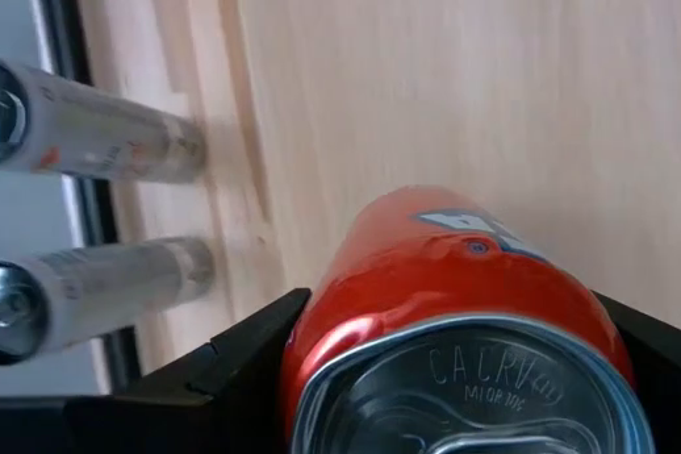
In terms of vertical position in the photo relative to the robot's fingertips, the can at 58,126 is further up.
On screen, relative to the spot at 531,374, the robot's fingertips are higher.
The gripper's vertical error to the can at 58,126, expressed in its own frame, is 3.3 centimetres up.
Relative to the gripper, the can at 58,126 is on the left.
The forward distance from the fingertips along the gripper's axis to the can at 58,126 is 13.0 centimetres.
